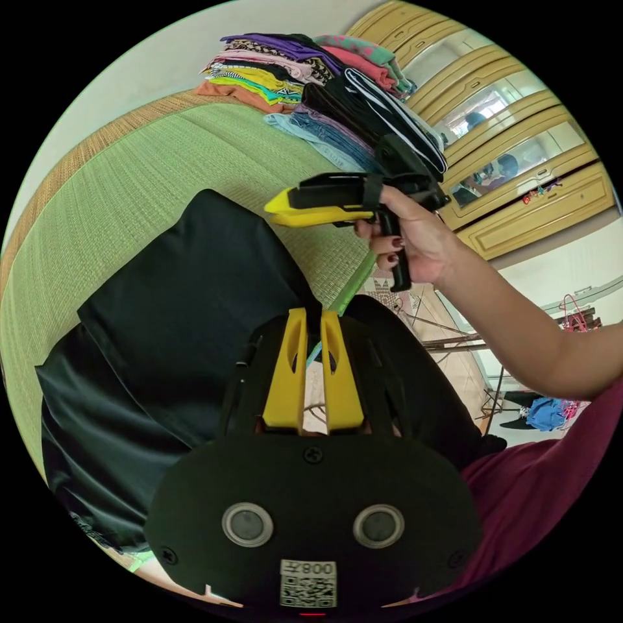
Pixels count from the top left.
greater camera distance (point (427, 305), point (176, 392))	Point (427, 305)
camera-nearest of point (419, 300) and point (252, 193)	Point (252, 193)
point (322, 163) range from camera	558 mm
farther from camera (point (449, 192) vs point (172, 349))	Point (449, 192)
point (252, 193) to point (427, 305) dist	2477 mm
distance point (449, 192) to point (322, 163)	1780 mm
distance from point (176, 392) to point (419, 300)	2483 mm
